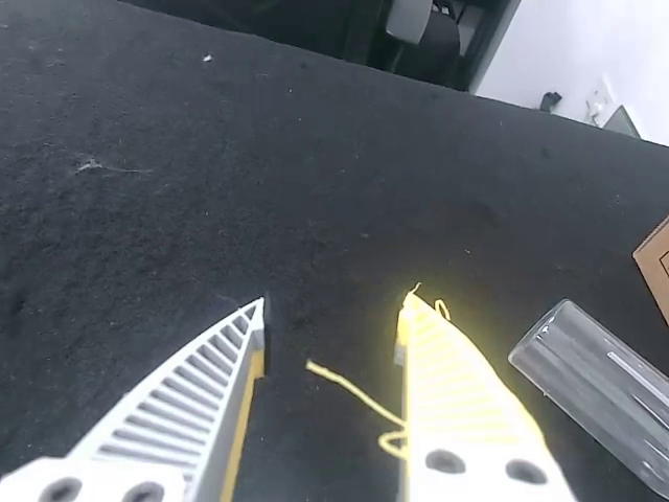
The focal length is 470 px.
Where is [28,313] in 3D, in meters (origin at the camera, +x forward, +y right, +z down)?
(0.210, -0.128, 0.030)

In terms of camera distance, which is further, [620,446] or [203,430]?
[620,446]

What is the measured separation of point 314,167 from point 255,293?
0.362 feet

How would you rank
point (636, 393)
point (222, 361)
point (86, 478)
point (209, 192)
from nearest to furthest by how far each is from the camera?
1. point (86, 478)
2. point (222, 361)
3. point (636, 393)
4. point (209, 192)

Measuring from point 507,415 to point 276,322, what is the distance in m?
0.15

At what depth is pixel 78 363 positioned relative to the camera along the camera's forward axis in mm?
200

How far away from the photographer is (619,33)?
143.1 centimetres

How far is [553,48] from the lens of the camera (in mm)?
1538

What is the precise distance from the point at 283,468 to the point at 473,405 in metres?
0.12

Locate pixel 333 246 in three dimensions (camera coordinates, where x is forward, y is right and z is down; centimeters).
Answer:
(27.3, 0.8, 0.1)

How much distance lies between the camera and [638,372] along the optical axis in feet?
0.69

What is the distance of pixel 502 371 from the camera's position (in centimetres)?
24.0

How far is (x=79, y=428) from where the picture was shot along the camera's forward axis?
0.18 metres

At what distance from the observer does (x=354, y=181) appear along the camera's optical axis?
0.32 metres

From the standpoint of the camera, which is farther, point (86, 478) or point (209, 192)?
point (209, 192)

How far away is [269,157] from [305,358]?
0.14 meters

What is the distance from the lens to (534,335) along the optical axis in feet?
0.74

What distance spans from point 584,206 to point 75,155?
347mm

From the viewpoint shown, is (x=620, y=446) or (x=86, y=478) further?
(x=620, y=446)

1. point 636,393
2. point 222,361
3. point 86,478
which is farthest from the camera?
point 636,393

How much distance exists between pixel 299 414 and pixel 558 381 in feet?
0.41

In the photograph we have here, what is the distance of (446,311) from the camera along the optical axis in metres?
0.26

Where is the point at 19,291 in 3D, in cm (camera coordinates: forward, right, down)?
(21.5, -13.6, 2.1)
